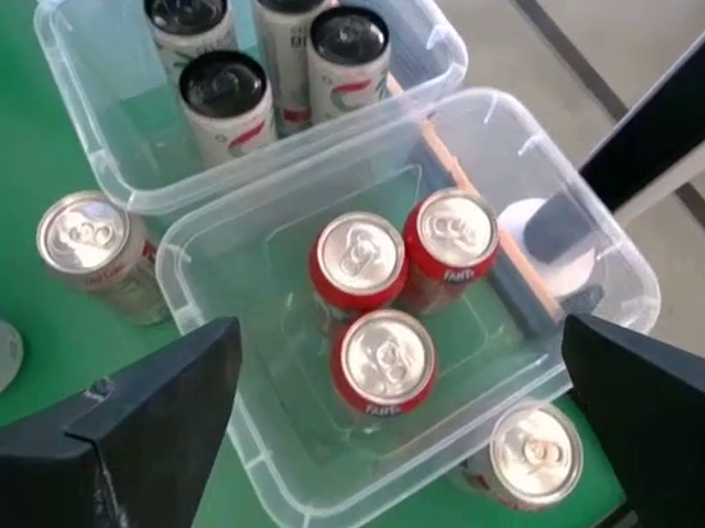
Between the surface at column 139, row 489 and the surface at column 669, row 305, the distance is one hundred fifty-nine centimetres.
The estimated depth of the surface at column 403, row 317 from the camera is thirty centimetres.
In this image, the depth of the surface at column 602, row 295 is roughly thirty-two centimetres.
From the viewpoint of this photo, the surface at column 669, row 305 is one hundred thirty-five centimetres away.
